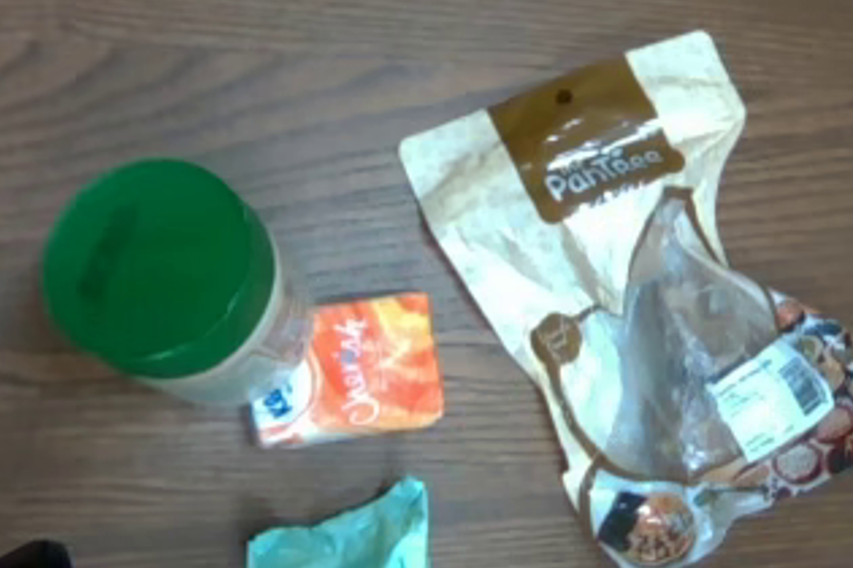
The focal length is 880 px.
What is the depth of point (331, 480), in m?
0.362
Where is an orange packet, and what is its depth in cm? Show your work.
Position in the image: (361, 390)
Opposite edges: (333, 304), (353, 437)
Size in the image = √((353 - 333)² + (437 - 304)²) = 134 px
Real size ≈ 5.3 cm
Depth = focal length · real size / size in the image = 880 · 5.3 / 134 = 34.8 cm
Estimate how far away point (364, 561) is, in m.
0.338
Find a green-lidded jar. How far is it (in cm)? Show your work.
Position in the image: (174, 296)
Opposite edges: (105, 362), (253, 214)
Size in the image = √((253 - 105)² + (362 - 214)²) = 209 px
Real size ≈ 6.1 cm
Depth = focal length · real size / size in the image = 880 · 6.1 / 209 = 25.7 cm
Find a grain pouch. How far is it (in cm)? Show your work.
Position in the image: (721, 401)
Opposite edges: (542, 88), (769, 504)
Size in the image = √((769 - 542)² + (504 - 88)²) = 474 px
Real size ≈ 21.2 cm
Depth = focal length · real size / size in the image = 880 · 21.2 / 474 = 39.4 cm
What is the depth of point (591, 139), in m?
0.403
